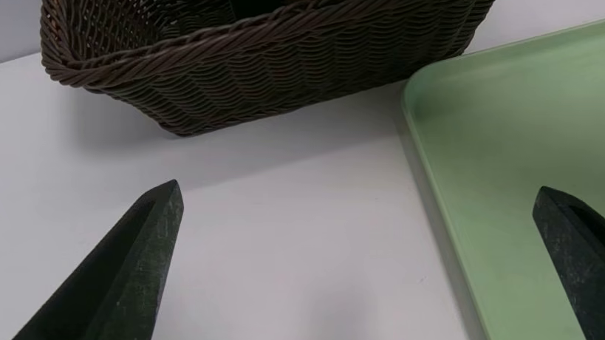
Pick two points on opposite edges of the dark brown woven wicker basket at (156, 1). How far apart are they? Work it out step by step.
Physical size ≈ 27.2 cm
Edge pixels: (41, 38), (470, 38)
Apparent size = 470 − 41 = 429 px
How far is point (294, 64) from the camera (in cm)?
30.0
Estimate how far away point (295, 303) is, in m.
0.274
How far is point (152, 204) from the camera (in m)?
0.111
